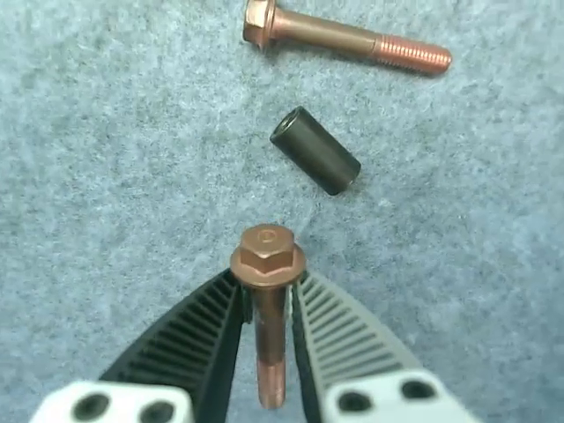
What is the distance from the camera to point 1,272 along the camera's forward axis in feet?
0.643

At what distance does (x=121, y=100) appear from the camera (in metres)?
0.161

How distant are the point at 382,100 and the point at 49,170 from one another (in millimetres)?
144

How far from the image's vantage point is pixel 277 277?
112 millimetres

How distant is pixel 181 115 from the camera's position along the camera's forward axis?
162mm

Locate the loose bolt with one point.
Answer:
[345, 36]

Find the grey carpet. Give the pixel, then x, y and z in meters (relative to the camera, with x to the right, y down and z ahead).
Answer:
[106,159], at (-0.075, -0.022, 0.171)

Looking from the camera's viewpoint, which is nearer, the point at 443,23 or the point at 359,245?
the point at 443,23

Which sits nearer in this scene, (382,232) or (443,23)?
(443,23)

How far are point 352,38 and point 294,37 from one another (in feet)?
0.066

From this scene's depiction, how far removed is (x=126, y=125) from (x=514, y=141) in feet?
0.519

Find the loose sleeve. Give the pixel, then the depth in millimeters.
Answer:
[315, 149], 150 millimeters

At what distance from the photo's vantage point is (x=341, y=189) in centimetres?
15.5

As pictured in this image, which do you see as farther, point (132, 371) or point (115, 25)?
point (115, 25)

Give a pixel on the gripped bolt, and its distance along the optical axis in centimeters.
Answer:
(267, 258), 11.0 centimeters

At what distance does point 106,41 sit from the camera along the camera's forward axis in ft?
0.501

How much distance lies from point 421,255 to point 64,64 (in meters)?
0.170

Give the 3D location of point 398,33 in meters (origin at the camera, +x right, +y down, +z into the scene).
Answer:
(0.043, -0.065, 0.147)

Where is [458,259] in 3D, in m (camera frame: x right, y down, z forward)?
(0.081, 0.023, 0.183)

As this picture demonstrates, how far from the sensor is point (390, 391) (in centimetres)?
7.2

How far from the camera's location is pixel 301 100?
15.8 centimetres
